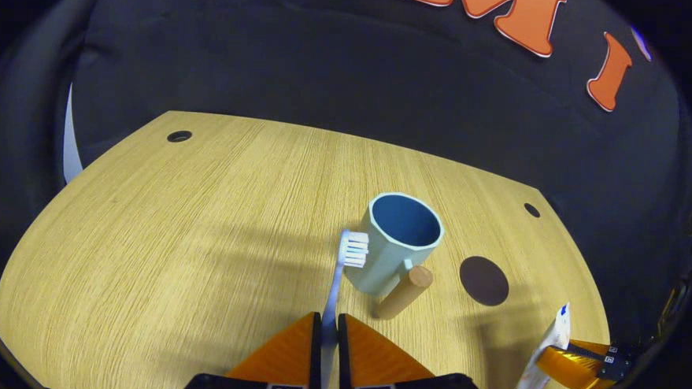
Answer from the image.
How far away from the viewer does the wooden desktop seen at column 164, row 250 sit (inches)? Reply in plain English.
The wooden desktop seen at column 164, row 250 has a depth from the camera of 9.3 in.
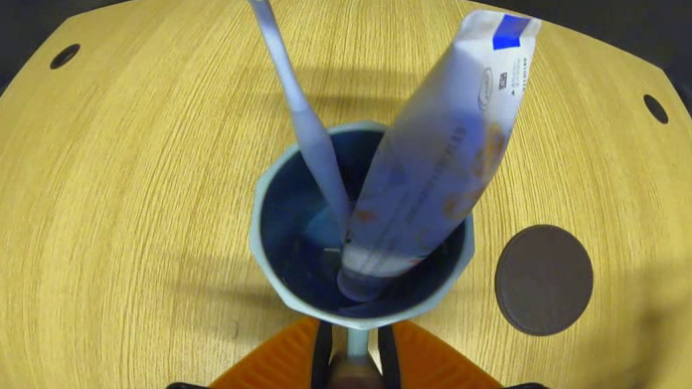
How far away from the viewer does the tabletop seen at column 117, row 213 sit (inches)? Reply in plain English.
The tabletop seen at column 117, row 213 has a depth from the camera of 8.8 in.
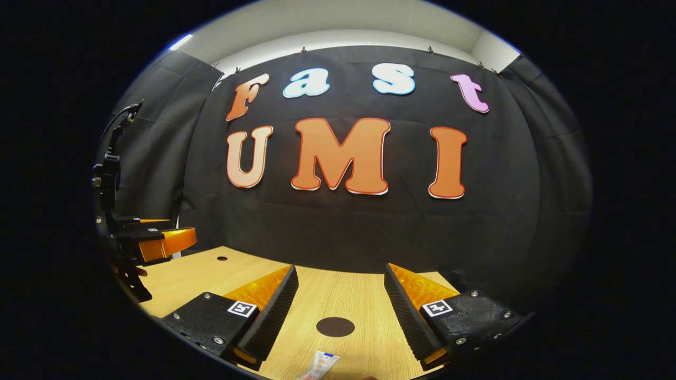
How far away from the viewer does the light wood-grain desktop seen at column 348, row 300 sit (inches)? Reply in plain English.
The light wood-grain desktop seen at column 348, row 300 has a depth from the camera of 17.1 in.
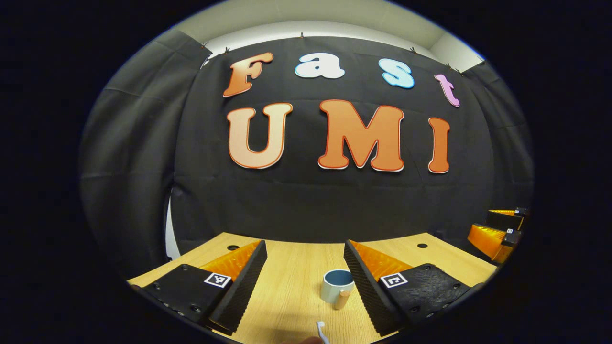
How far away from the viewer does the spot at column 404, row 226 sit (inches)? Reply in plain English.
The spot at column 404, row 226 has a depth from the camera of 24.9 in.
